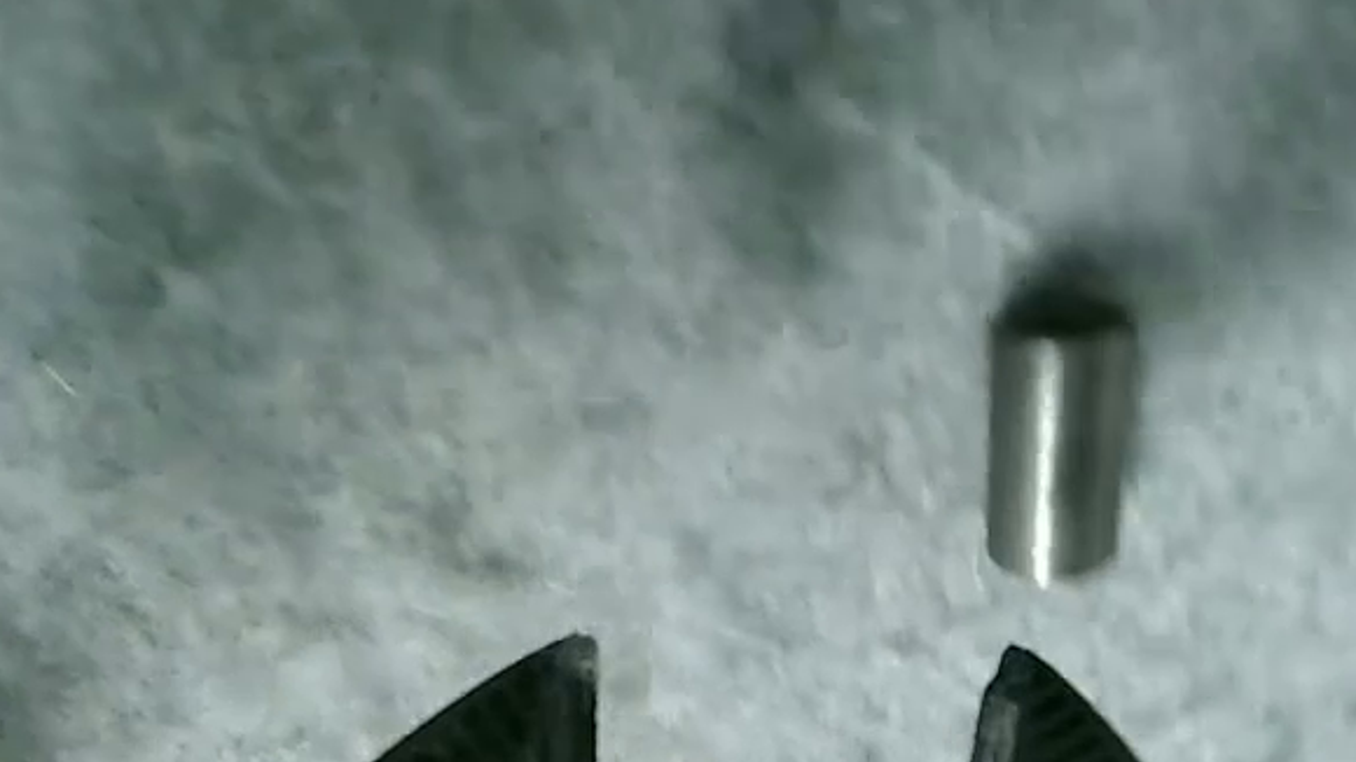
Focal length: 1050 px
What would a ruler say the short metal sleeve is, lengthwise?
[a] 5.9 cm [b] 3.8 cm
b
